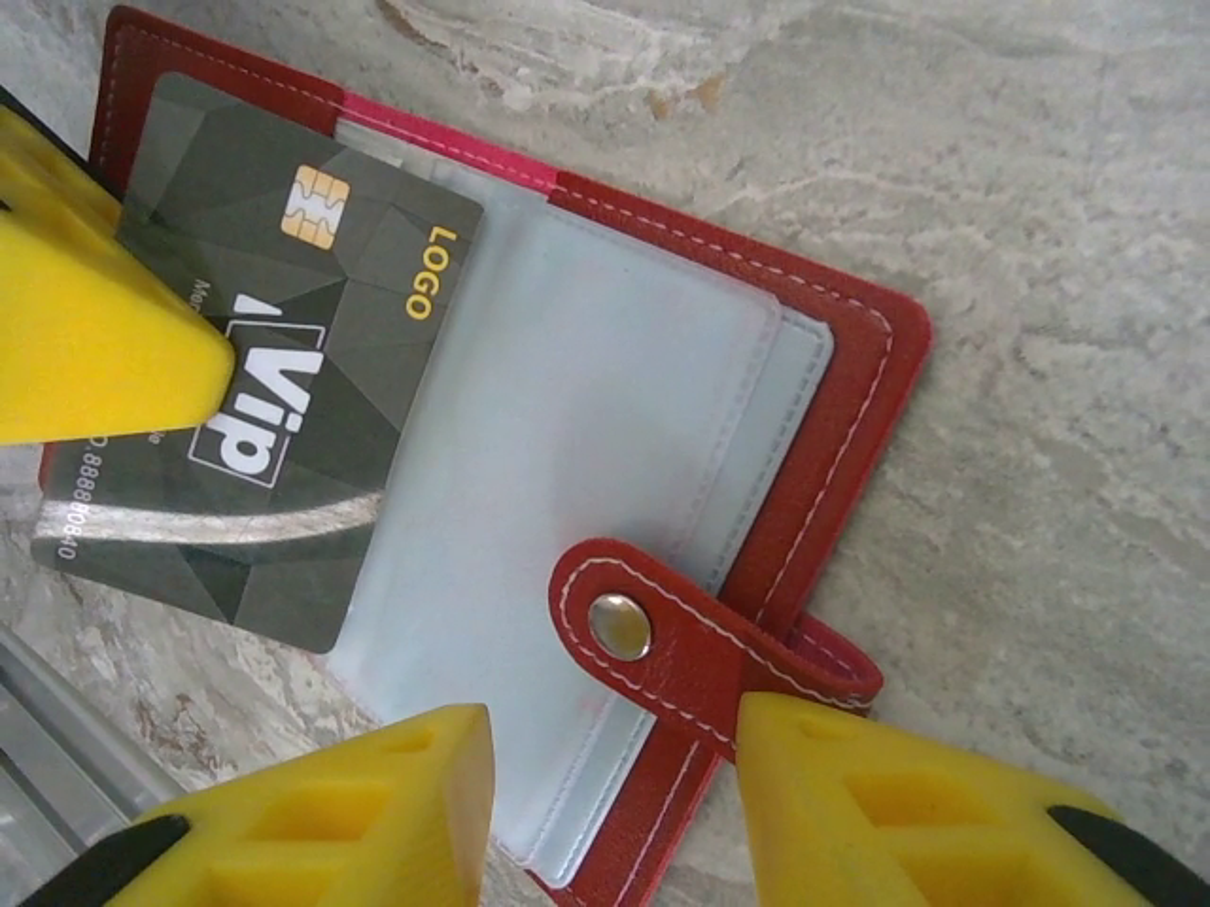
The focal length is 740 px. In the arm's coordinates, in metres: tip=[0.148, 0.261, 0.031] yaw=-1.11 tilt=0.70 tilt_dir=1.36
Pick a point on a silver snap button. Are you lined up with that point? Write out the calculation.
Silver snap button: at (619, 626)
Going straight down, the gripper lands at: (639, 718)
Offset right in the picture: about -0.002 m
Offset up in the picture: about 0.013 m
Picture right, in the arm's axes = (cos(yaw), sin(yaw)) = (cos(-1.11), sin(-1.11)) = (0.445, -0.896)
Picture up, in the arm's axes = (-sin(yaw), cos(yaw)) = (0.896, 0.445)
Move = offset right * picture right + offset up * picture up = -0.002 * (0.445, -0.896) + 0.013 * (0.896, 0.445) = (0.011, 0.008) m
New position = tip + move = (0.148, 0.261) + (0.011, 0.008) = (0.159, 0.269) m
Length of the move = sqrt(0.011^2 + 0.008^2) = 0.014 m
Lined up (within 0.02 m)? 0.014 < 0.02, so yes
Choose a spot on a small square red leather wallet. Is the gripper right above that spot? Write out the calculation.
Small square red leather wallet: at (832, 435)
Going straight down, the gripper lands at: (639, 718)
Offset right in the picture: about 0.023 m
Offset up in the picture: about 0.038 m
Picture right, in the arm's axes = (cos(yaw), sin(yaw)) = (cos(-1.11), sin(-1.11)) = (0.445, -0.896)
Picture up, in the arm's axes = (-sin(yaw), cos(yaw)) = (0.896, 0.445)
Move = offset right * picture right + offset up * picture up = 0.023 * (0.445, -0.896) + 0.038 * (0.896, 0.445) = (0.044, -0.004) m
New position = tip + move = (0.148, 0.261) + (0.044, -0.004) = (0.192, 0.257) m
Length of the move = sqrt(0.044^2 + (-0.004)^2) = 0.044 m
Lined up (within 0.02 m)? 0.044 >= 0.02, so no
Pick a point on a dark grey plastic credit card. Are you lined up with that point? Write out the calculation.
Dark grey plastic credit card: at (312, 378)
Going straight down, the gripper lands at: (639, 718)
Offset right in the picture: about -0.058 m
Offset up in the picture: about 0.049 m
Picture right, in the arm's axes = (cos(yaw), sin(yaw)) = (cos(-1.11), sin(-1.11)) = (0.445, -0.896)
Picture up, in the arm's axes = (-sin(yaw), cos(yaw)) = (0.896, 0.445)
Move = offset right * picture right + offset up * picture up = -0.058 * (0.445, -0.896) + 0.049 * (0.896, 0.445) = (0.018, 0.074) m
New position = tip + move = (0.148, 0.261) + (0.018, 0.074) = (0.166, 0.335) m
Length of the move = sqrt(0.018^2 + 0.074^2) = 0.076 m
Lined up (within 0.02 m)? 0.076 >= 0.02, so no
